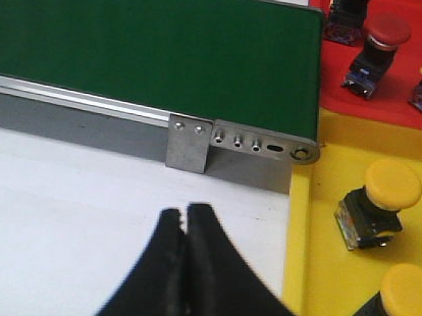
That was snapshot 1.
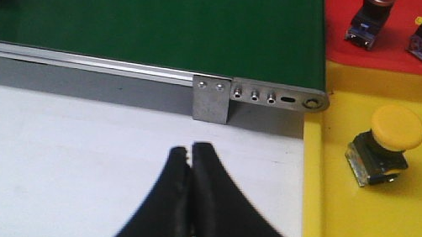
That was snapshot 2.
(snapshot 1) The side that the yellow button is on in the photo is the right.
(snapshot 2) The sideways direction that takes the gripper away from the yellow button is left.
